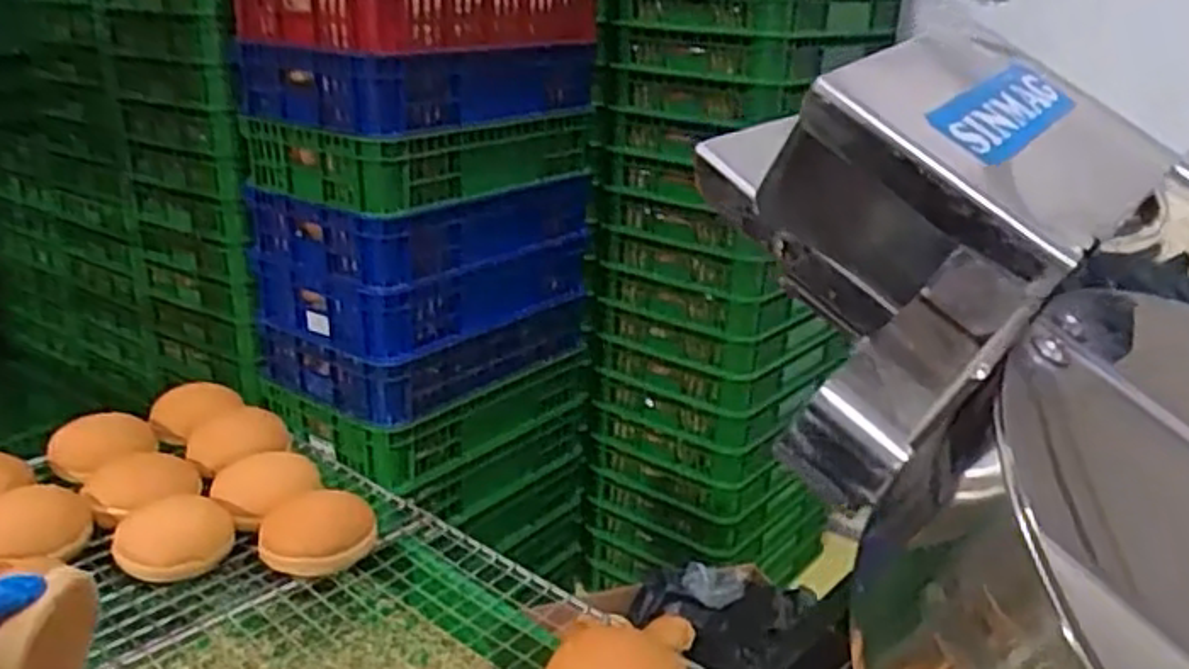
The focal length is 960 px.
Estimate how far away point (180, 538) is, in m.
0.967
